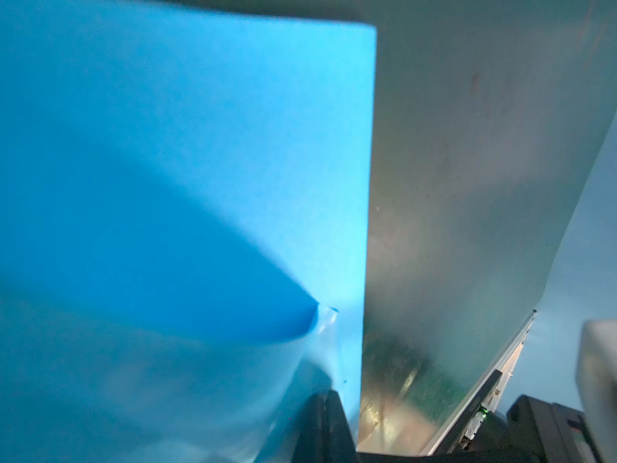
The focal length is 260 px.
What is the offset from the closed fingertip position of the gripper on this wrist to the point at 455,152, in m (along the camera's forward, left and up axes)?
(0.007, -0.052, 0.084)

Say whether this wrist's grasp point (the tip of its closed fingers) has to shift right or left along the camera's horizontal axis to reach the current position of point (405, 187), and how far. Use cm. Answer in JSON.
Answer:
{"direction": "right", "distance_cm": 2.8}

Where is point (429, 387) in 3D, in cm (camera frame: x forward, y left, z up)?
(17.7, -8.8, -10.6)

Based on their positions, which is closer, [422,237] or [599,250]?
[422,237]

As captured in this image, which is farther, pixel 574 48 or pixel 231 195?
pixel 574 48

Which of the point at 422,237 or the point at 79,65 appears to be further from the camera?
the point at 422,237

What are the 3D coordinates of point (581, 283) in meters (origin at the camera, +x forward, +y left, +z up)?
(0.430, -0.490, -0.086)

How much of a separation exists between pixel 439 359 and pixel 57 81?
0.210m

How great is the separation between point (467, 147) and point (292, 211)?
0.274 feet

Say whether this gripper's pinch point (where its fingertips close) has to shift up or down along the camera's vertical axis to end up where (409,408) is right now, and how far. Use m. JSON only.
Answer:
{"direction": "down", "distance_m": 0.055}

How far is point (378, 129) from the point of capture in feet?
0.228

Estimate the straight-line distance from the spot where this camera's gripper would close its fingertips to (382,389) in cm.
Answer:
5.1

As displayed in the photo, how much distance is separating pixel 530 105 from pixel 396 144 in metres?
0.112

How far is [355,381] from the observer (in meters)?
0.104

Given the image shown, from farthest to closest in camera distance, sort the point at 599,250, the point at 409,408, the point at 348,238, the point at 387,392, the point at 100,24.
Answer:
the point at 599,250
the point at 409,408
the point at 387,392
the point at 348,238
the point at 100,24

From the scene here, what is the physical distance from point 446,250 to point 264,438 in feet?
0.346

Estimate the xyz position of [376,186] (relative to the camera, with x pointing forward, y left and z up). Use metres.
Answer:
(0.076, -0.020, 0.012)

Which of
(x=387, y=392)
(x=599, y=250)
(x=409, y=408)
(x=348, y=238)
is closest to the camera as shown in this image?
(x=348, y=238)

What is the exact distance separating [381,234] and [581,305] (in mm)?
605

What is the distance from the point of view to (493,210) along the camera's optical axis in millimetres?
145

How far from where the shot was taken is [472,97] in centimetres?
9.4

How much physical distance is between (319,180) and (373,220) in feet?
0.086

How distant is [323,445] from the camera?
0.215ft

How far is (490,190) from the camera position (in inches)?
5.23

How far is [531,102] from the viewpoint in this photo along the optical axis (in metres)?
0.130

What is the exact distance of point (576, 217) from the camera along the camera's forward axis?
41.1 cm

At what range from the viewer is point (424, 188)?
0.093 m
